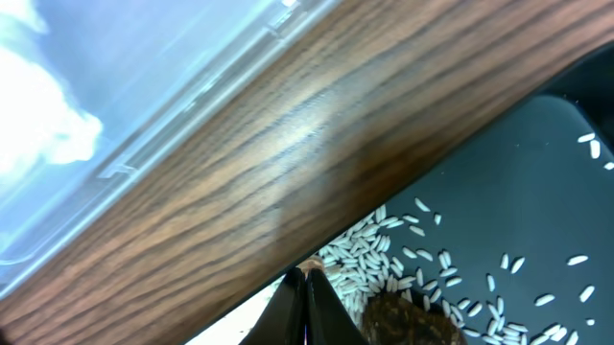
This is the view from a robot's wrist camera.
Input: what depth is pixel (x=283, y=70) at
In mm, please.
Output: 122
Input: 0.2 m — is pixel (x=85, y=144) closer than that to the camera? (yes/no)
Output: Yes.
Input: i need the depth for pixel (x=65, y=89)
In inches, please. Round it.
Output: 5
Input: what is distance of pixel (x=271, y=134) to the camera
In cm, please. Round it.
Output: 13
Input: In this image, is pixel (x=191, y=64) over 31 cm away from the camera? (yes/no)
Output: No.
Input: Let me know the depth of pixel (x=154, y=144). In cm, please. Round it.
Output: 13
